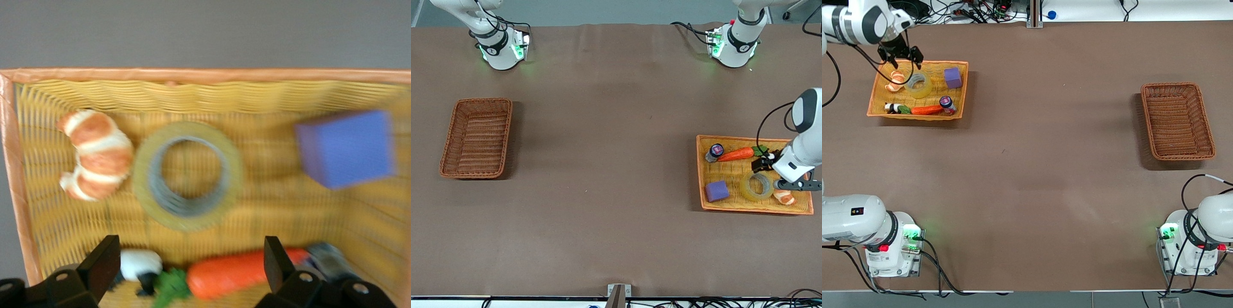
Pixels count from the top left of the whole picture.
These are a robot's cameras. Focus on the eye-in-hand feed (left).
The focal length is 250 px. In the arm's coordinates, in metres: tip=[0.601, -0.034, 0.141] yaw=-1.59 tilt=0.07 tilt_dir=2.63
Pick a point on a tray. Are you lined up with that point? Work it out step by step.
Tray: at (12, 192)
Spot straight below the gripper: (202, 192)
Error right in the picture ≈ -0.182 m
Error up in the picture ≈ 0.020 m
Picture right, in the arm's axes = (cos(yaw), sin(yaw)) = (cos(-1.59), sin(-1.59)) = (-0.019, -1.000)
Picture up, in the arm's axes = (-sin(yaw), cos(yaw)) = (1.000, -0.019)
Move = error right × picture right + error up × picture up = -0.182 × (-0.019, -1.000) + 0.020 × (1.000, -0.019) = (0.023, 0.182) m
New position = tip + move = (0.601, -0.034) + (0.023, 0.182) = (0.624, 0.148) m
Length of the move = √(0.023² + 0.182²) = 0.183 m
Lined up (within 0.02 m)? 0.183 ≥ 0.02, so no
